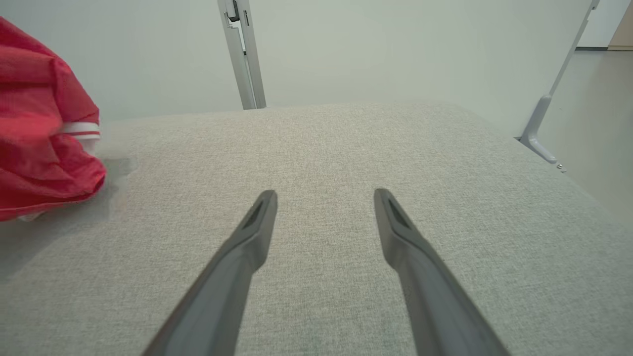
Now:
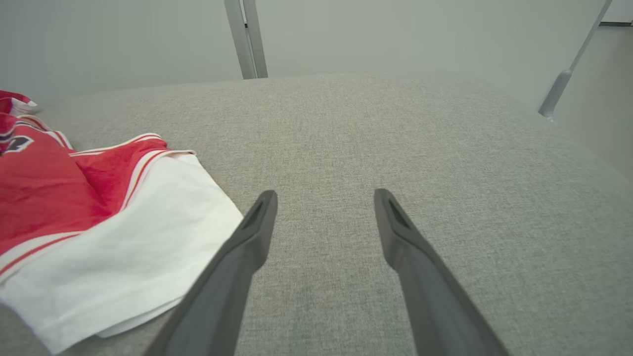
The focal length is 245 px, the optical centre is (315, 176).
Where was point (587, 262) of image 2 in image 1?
[555, 278]
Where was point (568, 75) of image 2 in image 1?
[549, 100]
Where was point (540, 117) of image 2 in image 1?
[516, 144]
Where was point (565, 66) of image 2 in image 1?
[545, 91]
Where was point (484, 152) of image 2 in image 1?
[463, 178]
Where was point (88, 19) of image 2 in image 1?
[97, 52]
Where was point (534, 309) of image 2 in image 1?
[507, 321]
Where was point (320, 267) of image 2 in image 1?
[316, 286]
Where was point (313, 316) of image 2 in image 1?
[310, 330]
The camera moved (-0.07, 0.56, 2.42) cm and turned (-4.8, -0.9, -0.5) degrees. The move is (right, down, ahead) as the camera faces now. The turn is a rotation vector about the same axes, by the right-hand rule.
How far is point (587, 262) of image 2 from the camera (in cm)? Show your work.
In image 1: (555, 278)
Lens distortion: too large to triangulate
Depth ≈ 15.7 cm
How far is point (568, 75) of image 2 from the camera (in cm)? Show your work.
In image 1: (549, 100)
Lens distortion: too large to triangulate
Depth ≈ 76.7 cm
